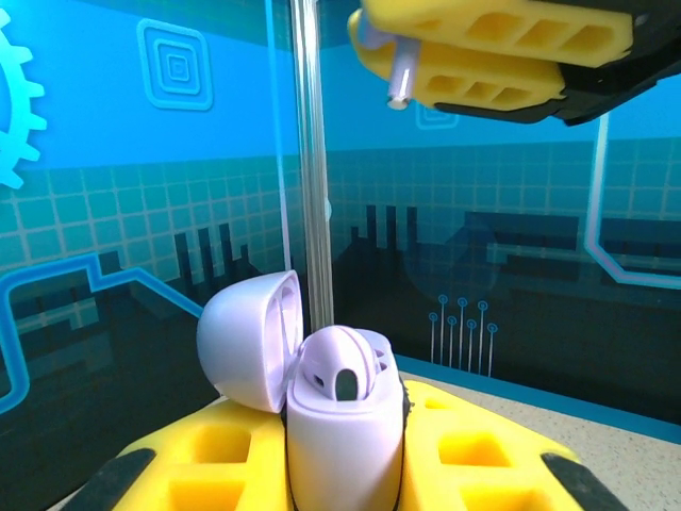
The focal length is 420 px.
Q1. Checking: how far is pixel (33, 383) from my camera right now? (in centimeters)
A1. Roughly 48.2 cm.

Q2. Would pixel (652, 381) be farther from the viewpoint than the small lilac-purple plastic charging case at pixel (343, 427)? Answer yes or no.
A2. yes

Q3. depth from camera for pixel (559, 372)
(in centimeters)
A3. I'd say 68.3 cm.

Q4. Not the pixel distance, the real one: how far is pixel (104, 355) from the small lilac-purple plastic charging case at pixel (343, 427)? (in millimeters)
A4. About 588 mm.

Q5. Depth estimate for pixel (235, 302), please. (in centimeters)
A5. Somewhere near 7.2 cm.

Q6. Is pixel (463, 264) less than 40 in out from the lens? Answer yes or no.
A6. yes

